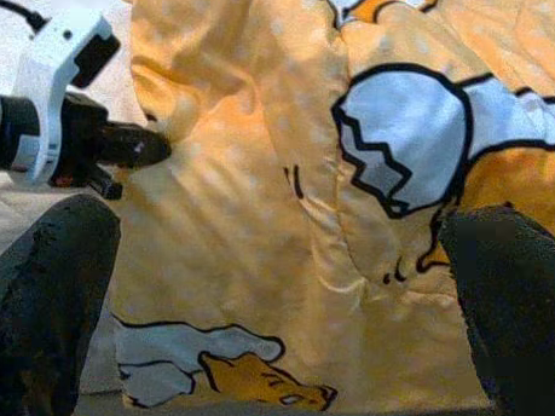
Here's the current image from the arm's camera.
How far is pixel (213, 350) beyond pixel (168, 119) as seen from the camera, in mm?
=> 89
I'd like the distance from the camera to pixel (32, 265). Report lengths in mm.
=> 70
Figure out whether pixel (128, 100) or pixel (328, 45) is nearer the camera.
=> pixel (328, 45)
